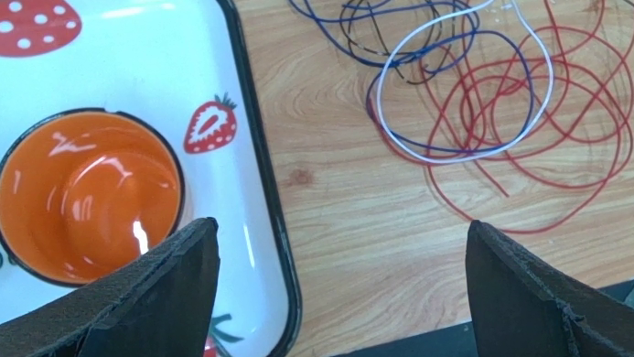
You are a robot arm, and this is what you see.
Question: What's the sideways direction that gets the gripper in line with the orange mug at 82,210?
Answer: left

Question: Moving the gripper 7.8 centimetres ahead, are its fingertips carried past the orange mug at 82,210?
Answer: no

